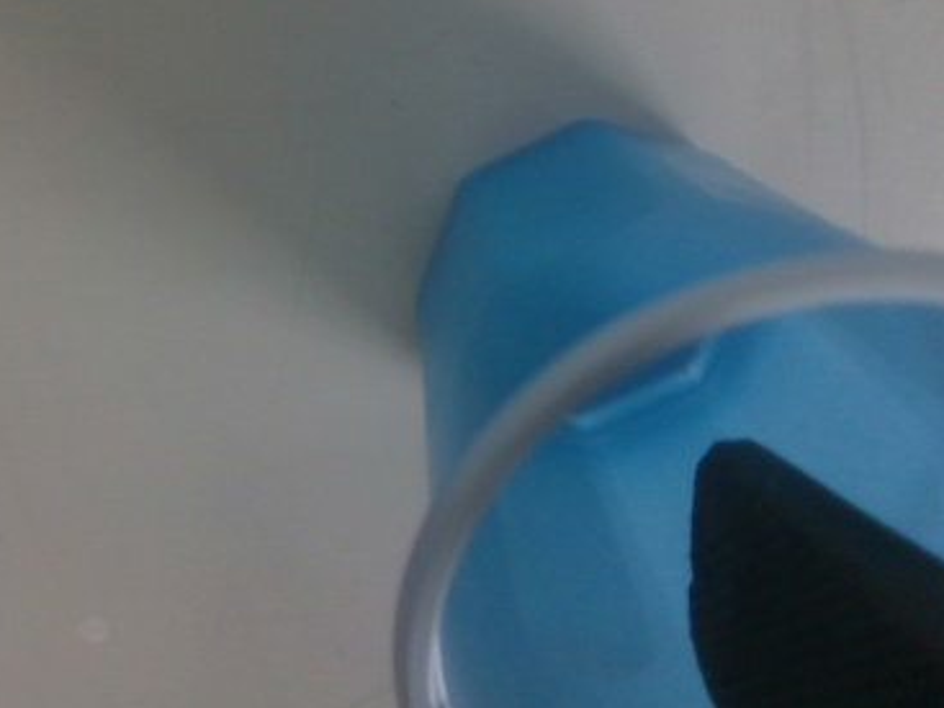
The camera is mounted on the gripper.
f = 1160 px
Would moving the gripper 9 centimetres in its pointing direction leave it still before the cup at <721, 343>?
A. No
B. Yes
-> A. No
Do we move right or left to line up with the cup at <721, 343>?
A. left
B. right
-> B. right
